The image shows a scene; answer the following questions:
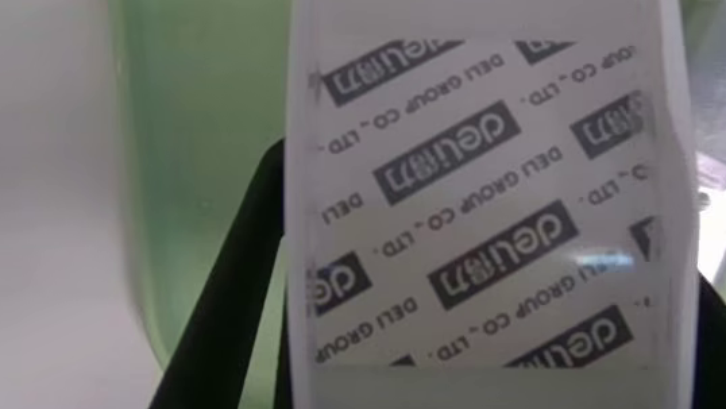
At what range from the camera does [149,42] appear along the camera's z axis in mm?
206

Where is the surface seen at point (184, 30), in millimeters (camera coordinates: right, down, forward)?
(-42, -41, 206)

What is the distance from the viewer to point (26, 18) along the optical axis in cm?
20.5

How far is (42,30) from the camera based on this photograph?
206 mm

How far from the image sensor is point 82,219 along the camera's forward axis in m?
0.214

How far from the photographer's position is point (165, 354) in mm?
220

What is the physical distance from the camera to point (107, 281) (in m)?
0.218

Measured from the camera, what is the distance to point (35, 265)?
0.216m

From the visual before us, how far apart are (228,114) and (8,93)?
0.053 m

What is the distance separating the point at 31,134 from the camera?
0.689ft

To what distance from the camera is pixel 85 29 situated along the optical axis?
0.206 m

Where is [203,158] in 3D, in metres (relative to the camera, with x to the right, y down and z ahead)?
(-0.039, -0.011, 0.211)

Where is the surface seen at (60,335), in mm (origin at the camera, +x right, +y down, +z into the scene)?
(-76, 33, 220)
